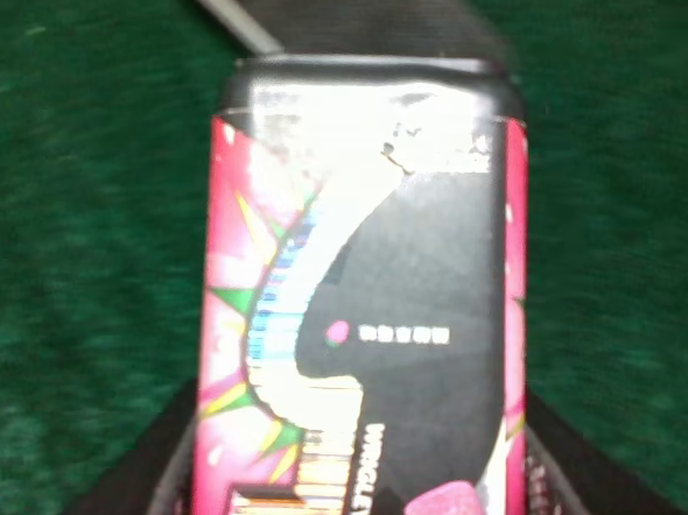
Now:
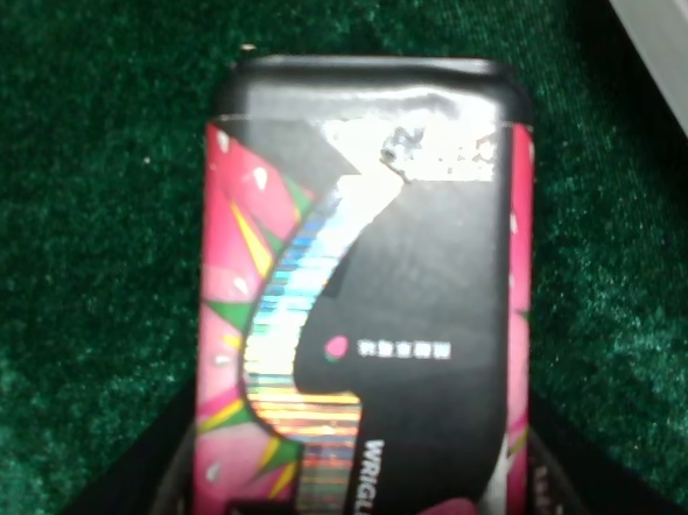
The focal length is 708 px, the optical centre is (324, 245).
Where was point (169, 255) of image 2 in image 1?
[11, 136]
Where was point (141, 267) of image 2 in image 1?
out of view
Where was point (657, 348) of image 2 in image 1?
hidden
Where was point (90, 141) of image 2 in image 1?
out of view
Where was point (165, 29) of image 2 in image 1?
out of view
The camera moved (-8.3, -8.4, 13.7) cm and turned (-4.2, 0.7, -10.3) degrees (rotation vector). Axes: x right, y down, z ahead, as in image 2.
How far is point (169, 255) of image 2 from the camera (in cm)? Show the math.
Match in image 1: (11, 136)
Lens distortion: small
With the camera's turn undone = (11, 136) rotated by (4.2, -0.7, 10.3) degrees = (25, 25)
Parallax in y = 25 − 255 = -230 px
Pixels from centre = 25 − 245 = -220 px
Depth = (focal length × move down − pixels from centre × move ahead) / parallax = (708 × (-8.4) − (-220) × 13.7) / (-230) = (-5947.2 − (-3014)) / (-230) = -2933.2 / (-230) = 12.8 cm
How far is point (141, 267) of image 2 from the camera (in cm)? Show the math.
Match in image 1: out of view, so can't triangulate
Depth ≈ 12.9 cm
